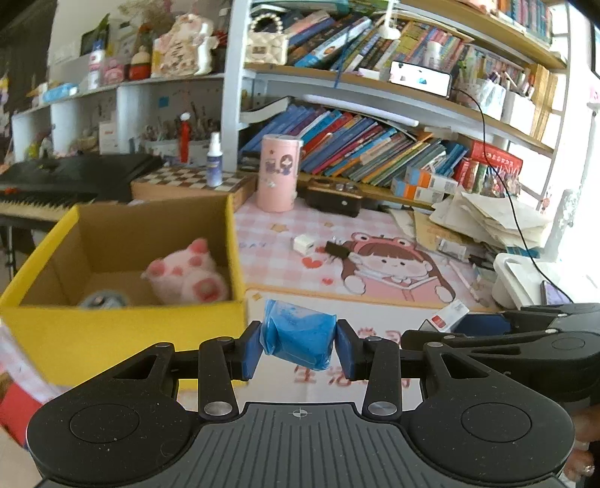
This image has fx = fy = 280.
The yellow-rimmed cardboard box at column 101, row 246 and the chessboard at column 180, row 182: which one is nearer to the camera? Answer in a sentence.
I'd say the yellow-rimmed cardboard box.
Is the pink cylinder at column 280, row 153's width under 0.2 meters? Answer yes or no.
yes
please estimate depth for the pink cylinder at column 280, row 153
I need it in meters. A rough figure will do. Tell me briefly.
About 0.53 meters from the camera.
